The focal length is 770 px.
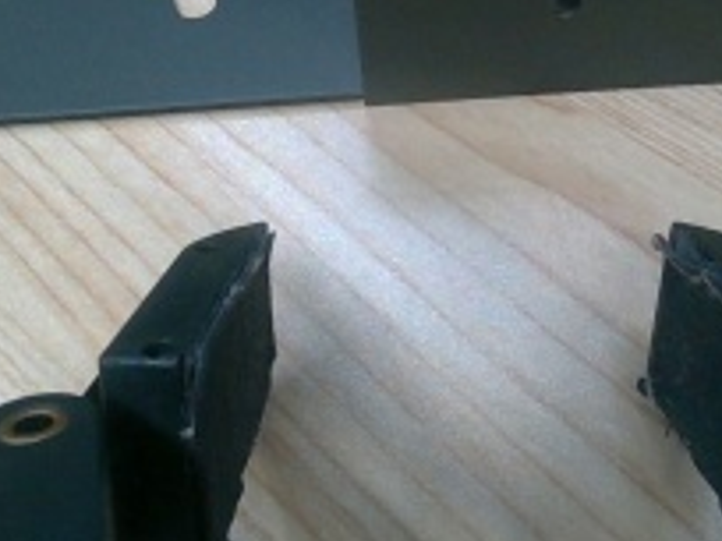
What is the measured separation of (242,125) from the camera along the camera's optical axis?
0.447ft

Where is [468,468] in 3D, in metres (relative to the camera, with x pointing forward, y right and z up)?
(0.104, 0.015, -0.027)

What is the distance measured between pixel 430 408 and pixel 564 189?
43 mm

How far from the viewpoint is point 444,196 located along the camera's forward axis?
12.6 cm

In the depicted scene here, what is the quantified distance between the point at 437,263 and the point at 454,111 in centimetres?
3.1

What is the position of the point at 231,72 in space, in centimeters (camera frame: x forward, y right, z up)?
(14.1, -2.4, 3.6)

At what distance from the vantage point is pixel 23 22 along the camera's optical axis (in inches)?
5.96

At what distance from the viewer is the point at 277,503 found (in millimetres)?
104

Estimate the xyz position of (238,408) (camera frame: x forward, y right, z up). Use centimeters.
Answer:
(8.1, -1.3, -1.4)

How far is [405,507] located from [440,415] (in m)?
0.013

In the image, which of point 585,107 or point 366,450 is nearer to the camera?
point 366,450

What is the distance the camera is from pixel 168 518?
0.230ft

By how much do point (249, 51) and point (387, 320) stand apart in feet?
0.199

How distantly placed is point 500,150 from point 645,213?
2.6 centimetres

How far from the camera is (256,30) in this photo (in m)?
0.146

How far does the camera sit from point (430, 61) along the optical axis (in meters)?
0.127

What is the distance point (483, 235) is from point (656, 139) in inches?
1.40

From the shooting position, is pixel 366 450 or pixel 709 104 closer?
pixel 366 450

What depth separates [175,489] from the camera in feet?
0.227

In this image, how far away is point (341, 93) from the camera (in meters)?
0.136

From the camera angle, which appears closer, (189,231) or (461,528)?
(461,528)
